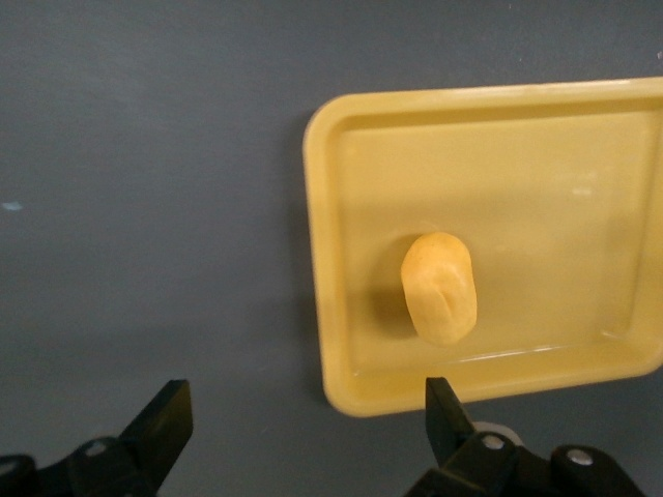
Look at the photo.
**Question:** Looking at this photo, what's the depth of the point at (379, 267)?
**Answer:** It's 34.5 cm away.

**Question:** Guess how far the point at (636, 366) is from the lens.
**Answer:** It's roughly 37.4 cm from the lens.

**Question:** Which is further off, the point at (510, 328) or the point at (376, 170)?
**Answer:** The point at (510, 328) is further away.

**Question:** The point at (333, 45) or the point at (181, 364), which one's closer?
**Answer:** Going with the point at (333, 45).

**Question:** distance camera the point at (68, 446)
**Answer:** Estimated at 35.6 cm.

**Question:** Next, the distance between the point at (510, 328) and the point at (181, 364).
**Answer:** About 30.2 cm, straight-line.

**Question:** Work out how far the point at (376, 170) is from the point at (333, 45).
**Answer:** Roughly 9.8 cm in a straight line.

